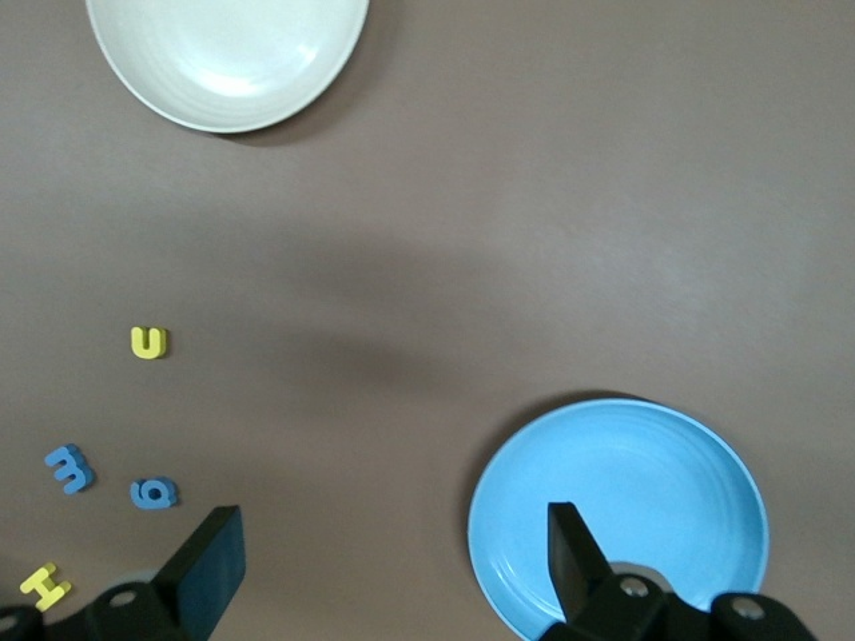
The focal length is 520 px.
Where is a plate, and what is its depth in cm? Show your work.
Pixel: (669, 501)
Opposite edges: (468, 536), (756, 486)
Size in the image = sqrt((756 - 468)^2 + (536 - 486)^2) = 292 px
True size: about 19.3 cm
Depth = focal length * true size / size in the image = 520 * 19.3 / 292 = 34.4 cm
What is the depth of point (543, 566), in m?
0.38
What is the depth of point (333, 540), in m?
0.40
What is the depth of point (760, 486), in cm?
35.8
